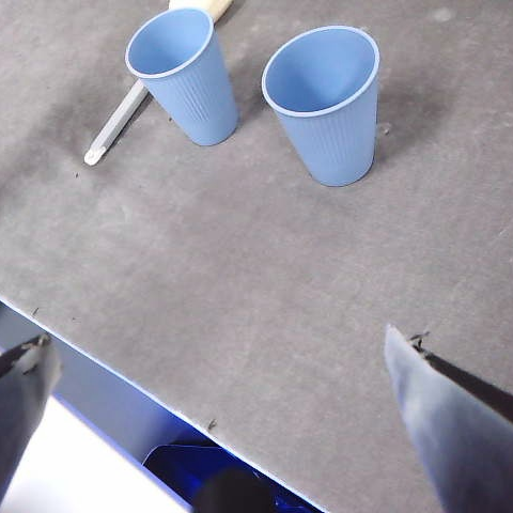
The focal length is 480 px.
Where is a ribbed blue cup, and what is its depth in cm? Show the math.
Location: (319, 84)
Edges: (315, 179), (322, 27)
Size in pixels = √((322 − 315)² + (179 − 27)²) = 152 px
True size ≈ 11.7 cm
Distance from the camera = focal length × true size / size in pixels = 480 × 11.7 / 152 = 36.9 cm
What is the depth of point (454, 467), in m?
0.103
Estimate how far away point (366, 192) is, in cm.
40.7
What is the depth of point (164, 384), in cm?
39.5
